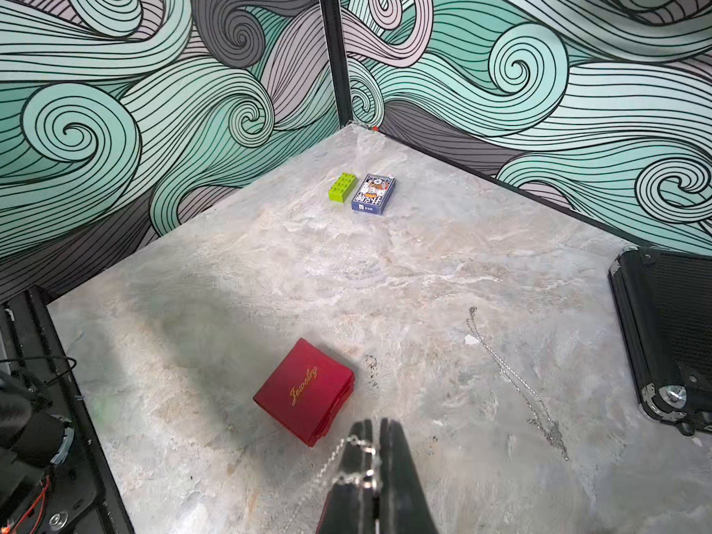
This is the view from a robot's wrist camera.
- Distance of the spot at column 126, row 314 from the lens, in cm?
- Around 51.8 cm
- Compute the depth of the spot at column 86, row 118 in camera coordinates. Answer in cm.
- Around 54.0 cm
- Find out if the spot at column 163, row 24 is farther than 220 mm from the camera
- Yes
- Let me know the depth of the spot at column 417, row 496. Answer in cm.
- Around 7.0 cm
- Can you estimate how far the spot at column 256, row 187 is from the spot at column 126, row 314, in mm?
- Around 319 mm
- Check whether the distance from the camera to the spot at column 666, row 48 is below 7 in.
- No
